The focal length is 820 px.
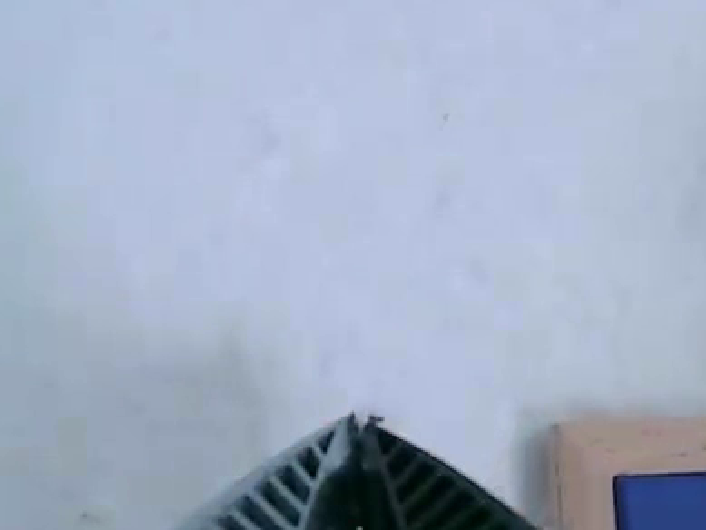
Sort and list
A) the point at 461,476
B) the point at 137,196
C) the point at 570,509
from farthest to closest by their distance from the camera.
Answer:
the point at 137,196 > the point at 570,509 > the point at 461,476

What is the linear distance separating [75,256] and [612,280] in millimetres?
105

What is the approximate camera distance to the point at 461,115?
16.7 centimetres

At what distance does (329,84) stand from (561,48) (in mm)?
49

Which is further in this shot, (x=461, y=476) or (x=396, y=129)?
(x=396, y=129)

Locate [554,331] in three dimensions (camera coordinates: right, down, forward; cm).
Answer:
(3.9, 1.3, 15.5)

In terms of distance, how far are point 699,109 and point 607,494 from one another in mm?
80

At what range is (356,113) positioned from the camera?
0.169 meters

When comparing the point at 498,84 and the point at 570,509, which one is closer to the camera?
the point at 570,509

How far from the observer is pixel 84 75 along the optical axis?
0.174 m

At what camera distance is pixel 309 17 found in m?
0.175

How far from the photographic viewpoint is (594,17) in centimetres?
17.1

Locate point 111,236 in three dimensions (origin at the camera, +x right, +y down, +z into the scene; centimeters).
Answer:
(-4.7, -0.5, 16.5)

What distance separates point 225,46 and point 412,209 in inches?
2.06

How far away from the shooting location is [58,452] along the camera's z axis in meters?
0.155

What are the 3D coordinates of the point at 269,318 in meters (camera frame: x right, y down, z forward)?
(-0.016, 0.010, 0.159)

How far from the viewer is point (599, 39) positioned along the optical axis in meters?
0.170

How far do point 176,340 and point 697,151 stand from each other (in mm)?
110

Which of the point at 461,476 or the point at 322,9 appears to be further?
the point at 322,9

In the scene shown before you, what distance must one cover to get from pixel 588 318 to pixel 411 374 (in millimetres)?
36

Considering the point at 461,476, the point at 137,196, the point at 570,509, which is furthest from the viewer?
the point at 137,196

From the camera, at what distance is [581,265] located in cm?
15.8

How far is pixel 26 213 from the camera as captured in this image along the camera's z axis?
0.548ft
